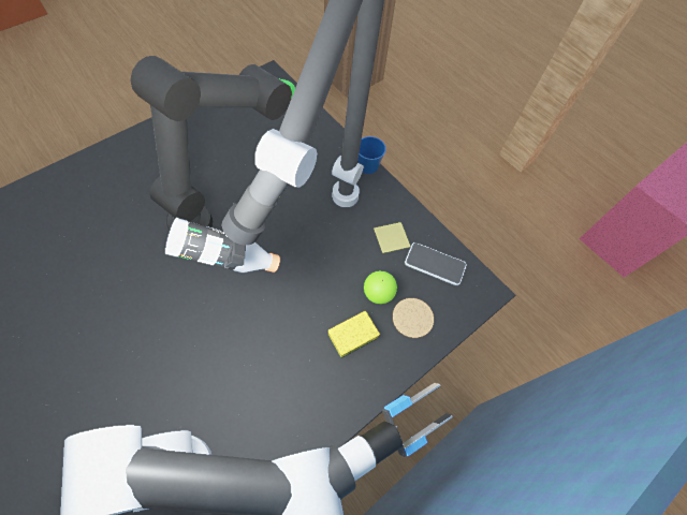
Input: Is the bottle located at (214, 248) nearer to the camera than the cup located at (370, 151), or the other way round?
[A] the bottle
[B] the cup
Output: [A]
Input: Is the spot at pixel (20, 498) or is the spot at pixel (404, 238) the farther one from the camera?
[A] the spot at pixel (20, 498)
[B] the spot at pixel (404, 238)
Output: [B]
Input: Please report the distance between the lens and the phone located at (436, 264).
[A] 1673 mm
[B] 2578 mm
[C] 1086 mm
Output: [C]
